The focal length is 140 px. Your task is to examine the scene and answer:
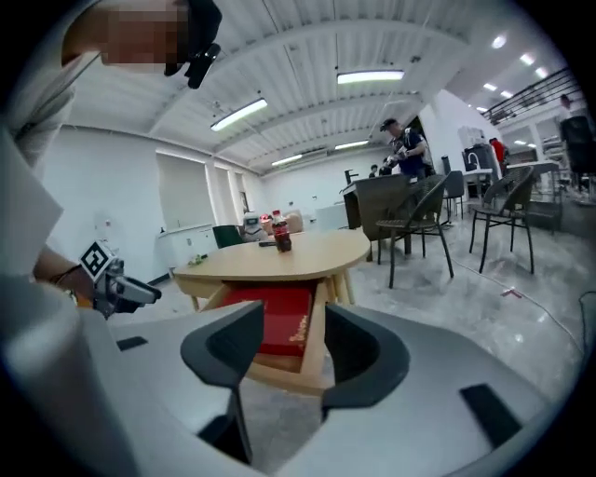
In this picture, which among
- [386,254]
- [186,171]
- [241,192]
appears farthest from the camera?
[241,192]

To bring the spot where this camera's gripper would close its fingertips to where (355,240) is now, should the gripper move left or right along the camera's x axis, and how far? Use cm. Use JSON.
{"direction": "right", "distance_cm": 21.8}

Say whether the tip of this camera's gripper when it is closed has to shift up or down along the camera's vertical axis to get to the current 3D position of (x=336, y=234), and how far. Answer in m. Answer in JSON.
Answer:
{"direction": "up", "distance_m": 0.055}

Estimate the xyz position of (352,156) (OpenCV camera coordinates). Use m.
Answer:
(2.100, -2.944, 4.669)

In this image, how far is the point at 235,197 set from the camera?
456.9 centimetres

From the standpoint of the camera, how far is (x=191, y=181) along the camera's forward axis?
2902 millimetres

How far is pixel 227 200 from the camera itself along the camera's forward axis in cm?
424.6

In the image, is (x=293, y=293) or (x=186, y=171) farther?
(x=186, y=171)

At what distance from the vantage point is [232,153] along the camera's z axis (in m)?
4.017

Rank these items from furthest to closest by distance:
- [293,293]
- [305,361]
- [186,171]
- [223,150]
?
[223,150] > [186,171] > [293,293] > [305,361]

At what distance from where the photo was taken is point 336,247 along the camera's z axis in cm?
46.0

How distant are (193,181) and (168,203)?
99.5cm

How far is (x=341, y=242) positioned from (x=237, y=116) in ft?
9.647

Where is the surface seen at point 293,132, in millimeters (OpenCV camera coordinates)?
(-76, -3069, 3700)

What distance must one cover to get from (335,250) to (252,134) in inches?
152.01

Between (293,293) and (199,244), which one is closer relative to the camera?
(293,293)

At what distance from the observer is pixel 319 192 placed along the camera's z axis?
16.802ft

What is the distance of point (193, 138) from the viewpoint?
256.9cm

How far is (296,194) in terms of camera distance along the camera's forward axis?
17.391ft

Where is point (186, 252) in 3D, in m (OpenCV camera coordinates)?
(-1.877, 0.298, 2.048)

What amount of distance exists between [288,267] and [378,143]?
621.8 cm

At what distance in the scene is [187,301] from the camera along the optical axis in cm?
112.7

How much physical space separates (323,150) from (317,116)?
5.606 ft

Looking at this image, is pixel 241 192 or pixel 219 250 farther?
pixel 241 192

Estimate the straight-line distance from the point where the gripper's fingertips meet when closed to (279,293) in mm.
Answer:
280

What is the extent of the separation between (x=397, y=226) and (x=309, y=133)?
4454 millimetres

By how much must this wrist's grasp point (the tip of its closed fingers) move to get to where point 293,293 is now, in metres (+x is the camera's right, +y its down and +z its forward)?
(0.000, 0.100, 0.246)
